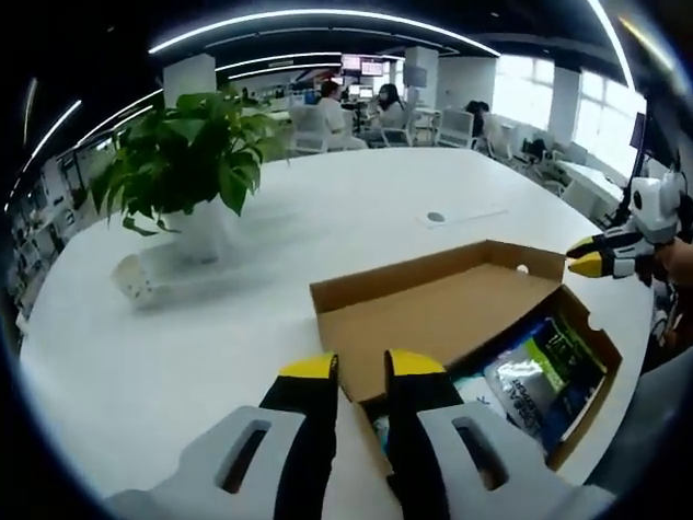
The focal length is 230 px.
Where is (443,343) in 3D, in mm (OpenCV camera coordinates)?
(86, 75, 185)

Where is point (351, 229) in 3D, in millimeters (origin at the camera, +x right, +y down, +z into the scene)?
(11, -61, 457)

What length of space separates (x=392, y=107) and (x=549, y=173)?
3.198 m

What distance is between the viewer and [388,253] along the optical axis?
400 millimetres

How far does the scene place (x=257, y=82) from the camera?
4469mm

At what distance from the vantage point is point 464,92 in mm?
4070

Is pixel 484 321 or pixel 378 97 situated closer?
pixel 484 321

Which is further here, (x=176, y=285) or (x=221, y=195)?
(x=176, y=285)

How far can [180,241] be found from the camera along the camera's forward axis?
1.156 feet

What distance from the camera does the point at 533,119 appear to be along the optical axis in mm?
2882

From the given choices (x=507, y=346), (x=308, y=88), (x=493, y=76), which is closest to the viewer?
(x=507, y=346)

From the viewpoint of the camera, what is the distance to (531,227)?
0.460 metres

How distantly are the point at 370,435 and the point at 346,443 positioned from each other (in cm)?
8.3

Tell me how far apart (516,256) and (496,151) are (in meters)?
3.321

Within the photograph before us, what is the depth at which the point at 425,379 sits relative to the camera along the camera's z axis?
7.8 cm

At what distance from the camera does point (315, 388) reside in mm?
80

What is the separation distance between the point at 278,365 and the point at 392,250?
0.266 meters

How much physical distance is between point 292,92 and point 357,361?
6.597 m

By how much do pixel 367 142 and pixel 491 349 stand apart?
2.640 metres

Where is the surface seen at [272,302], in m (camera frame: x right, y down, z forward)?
(-0.109, 0.063, 0.325)

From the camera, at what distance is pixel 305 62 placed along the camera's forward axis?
442.2 centimetres

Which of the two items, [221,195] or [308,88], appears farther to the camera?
[308,88]

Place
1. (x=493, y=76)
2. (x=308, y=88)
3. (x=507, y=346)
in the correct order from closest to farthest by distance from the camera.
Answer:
(x=507, y=346) → (x=493, y=76) → (x=308, y=88)
